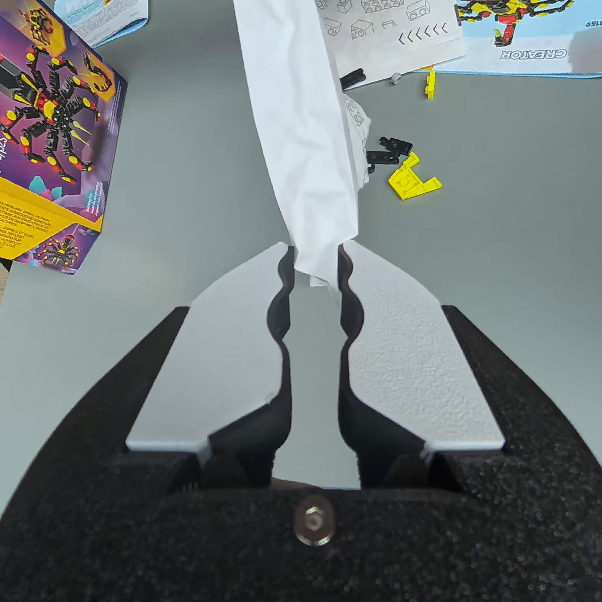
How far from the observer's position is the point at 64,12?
0.400 metres

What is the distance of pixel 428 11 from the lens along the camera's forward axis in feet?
0.770

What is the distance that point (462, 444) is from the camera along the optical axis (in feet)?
0.210

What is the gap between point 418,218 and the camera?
22.3 centimetres

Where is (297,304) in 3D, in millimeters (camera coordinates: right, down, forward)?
(-1, 0, 240)

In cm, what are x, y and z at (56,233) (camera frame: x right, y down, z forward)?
(-18.4, -5.4, 28.1)

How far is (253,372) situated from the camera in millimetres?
78

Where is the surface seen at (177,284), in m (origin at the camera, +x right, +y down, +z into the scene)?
(-0.091, -0.014, 0.275)

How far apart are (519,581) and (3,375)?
0.377 metres

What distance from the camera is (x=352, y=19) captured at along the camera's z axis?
250 millimetres

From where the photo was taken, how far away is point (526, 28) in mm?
221

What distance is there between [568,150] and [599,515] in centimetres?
22.2

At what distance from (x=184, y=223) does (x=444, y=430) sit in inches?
10.27

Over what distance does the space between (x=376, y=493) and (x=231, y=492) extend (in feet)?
0.069

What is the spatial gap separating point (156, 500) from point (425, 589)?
0.128 feet

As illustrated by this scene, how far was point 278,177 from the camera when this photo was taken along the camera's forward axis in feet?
0.392

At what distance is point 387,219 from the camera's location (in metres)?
0.230

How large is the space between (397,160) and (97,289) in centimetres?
25.1
